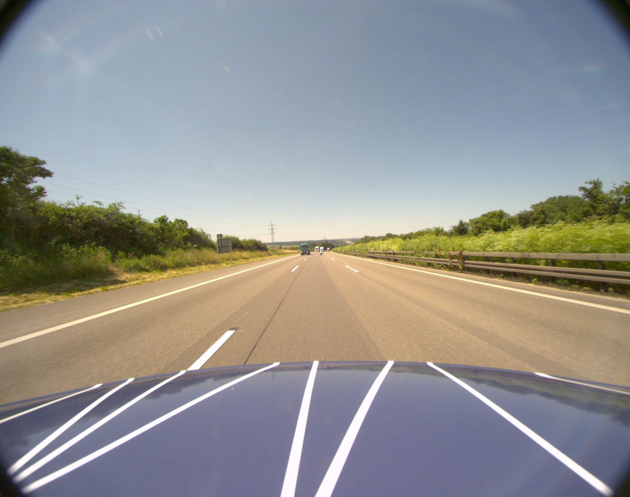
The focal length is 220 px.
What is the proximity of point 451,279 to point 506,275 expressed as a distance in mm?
2279

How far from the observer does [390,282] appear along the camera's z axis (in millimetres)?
10477

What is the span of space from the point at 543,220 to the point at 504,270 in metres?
35.4

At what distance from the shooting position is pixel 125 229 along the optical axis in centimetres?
1784

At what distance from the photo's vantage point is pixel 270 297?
788 cm

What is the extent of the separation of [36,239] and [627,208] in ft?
171

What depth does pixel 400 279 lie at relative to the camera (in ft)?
36.9

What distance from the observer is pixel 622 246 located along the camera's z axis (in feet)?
19.0

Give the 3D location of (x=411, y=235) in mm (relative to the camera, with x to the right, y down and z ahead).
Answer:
(34123, -5684, 79358)

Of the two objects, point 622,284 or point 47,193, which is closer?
point 622,284

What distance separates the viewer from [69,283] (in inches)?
447

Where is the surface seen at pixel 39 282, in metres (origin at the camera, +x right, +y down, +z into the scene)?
(-12.73, 1.45, 10.19)

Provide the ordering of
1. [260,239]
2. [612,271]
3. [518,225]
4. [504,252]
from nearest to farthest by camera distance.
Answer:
[612,271], [504,252], [518,225], [260,239]

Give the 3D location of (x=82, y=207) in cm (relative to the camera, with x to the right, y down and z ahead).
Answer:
(-1613, -301, 1527)

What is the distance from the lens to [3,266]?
9.63 metres

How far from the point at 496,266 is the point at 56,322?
49.3 feet

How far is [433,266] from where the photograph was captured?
14227 millimetres

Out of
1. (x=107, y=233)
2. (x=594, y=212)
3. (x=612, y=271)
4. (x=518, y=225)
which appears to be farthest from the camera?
(x=518, y=225)

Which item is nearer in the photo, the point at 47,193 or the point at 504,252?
the point at 504,252

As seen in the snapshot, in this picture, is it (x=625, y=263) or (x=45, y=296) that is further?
(x=45, y=296)

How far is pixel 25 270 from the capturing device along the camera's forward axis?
10014 millimetres

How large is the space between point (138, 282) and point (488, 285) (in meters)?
17.8

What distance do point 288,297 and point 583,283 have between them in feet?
28.5
